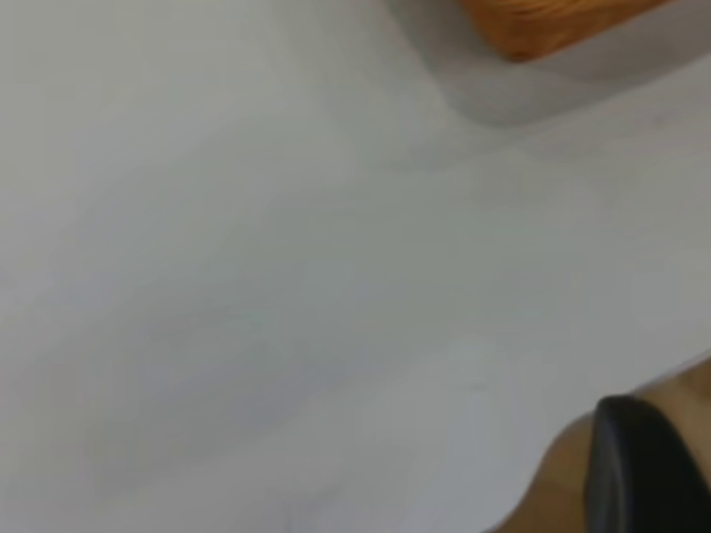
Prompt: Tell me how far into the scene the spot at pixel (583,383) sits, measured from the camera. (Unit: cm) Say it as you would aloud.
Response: Forty-three centimetres

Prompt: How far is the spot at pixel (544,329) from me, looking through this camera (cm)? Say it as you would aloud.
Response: Forty-four centimetres

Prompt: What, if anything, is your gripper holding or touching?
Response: Can't tell from this view

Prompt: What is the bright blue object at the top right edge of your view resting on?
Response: It's orange-brown, not blue; a whitish surface

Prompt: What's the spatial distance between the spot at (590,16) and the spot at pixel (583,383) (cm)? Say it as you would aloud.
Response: Seventeen centimetres

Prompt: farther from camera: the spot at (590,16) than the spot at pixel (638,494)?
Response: Yes

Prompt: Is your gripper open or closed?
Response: Unclear, too little of it shows

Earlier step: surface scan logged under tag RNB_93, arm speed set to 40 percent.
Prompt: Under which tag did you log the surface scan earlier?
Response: RNB_93

